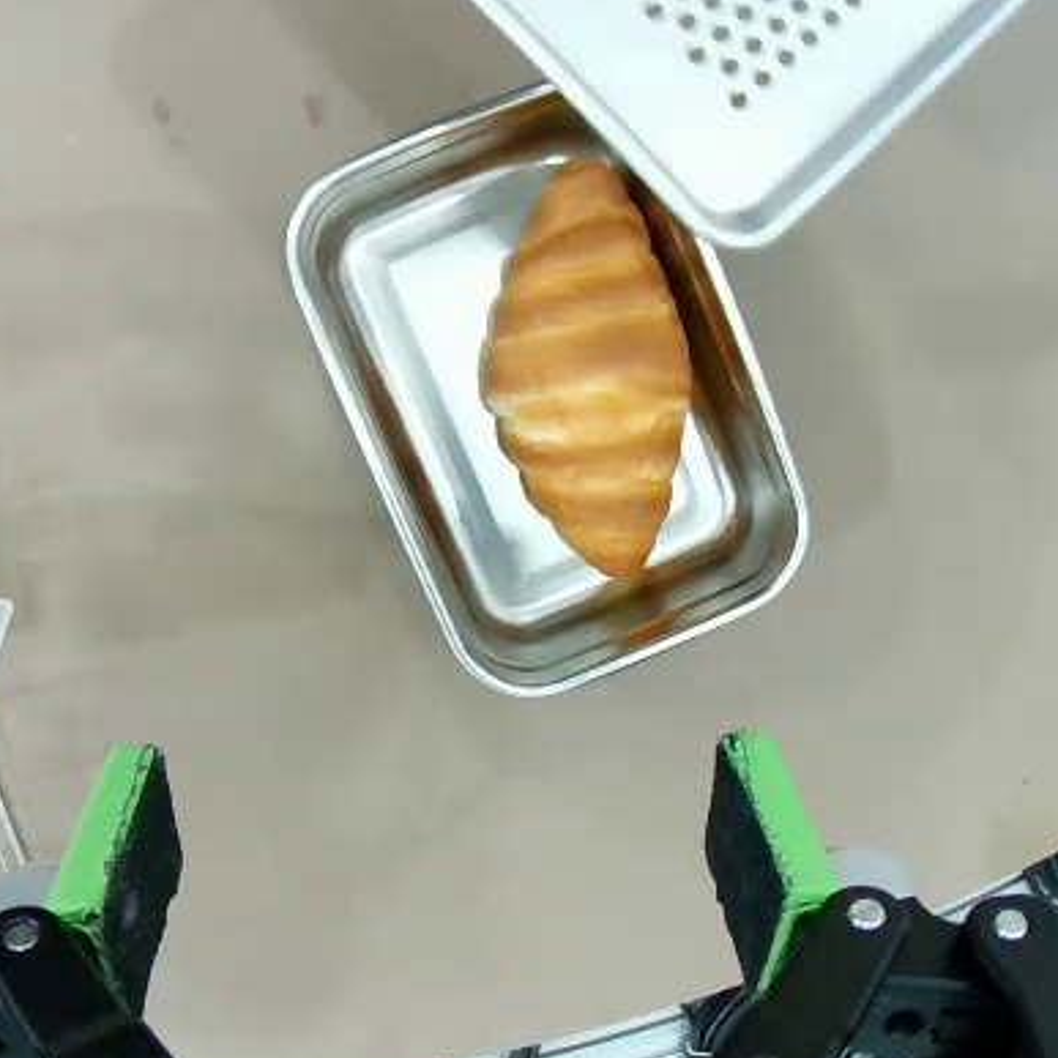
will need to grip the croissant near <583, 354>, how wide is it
Just about 69 millimetres.
